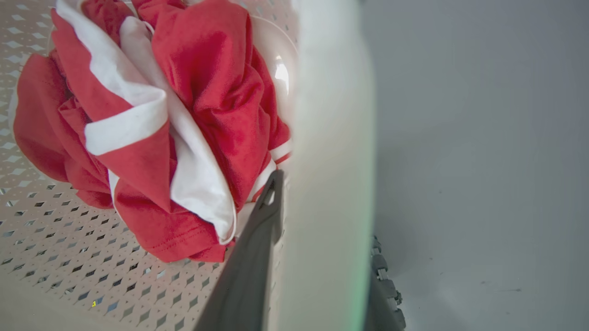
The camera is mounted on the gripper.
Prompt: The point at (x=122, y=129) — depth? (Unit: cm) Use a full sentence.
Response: The z-distance from the camera to the point at (x=122, y=129) is 13.1 cm.

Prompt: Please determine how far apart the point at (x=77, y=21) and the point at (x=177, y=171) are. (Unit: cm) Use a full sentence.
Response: Between the point at (x=77, y=21) and the point at (x=177, y=171), the distance is 10.3 cm.

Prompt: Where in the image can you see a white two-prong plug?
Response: I can't find the white two-prong plug in this picture.

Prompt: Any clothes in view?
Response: yep

